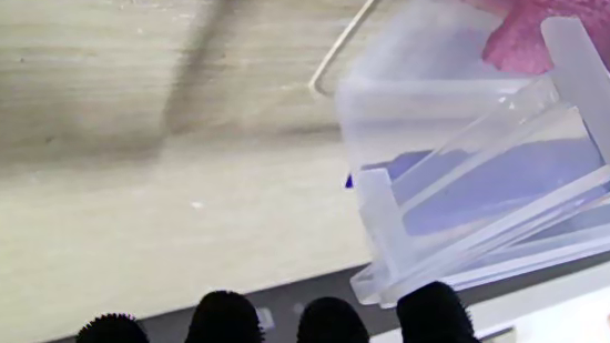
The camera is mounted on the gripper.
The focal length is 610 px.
What's the camera depth reading for the spot at x=0, y=151? Answer: about 17.9 centimetres
Is the spot at x=406, y=270 nearer than 20 centimetres to the camera or not? Write 1 for yes and 0 for no. Answer: 1
Give me the range from the camera to the spot at x=61, y=325. Answer: about 41.3 centimetres
Please tell me the depth of the spot at x=307, y=183 as seen from the camera. Answer: about 27.7 centimetres
What depth would a depth sensor at the camera report for the spot at x=229, y=269? Answer: about 39.6 centimetres
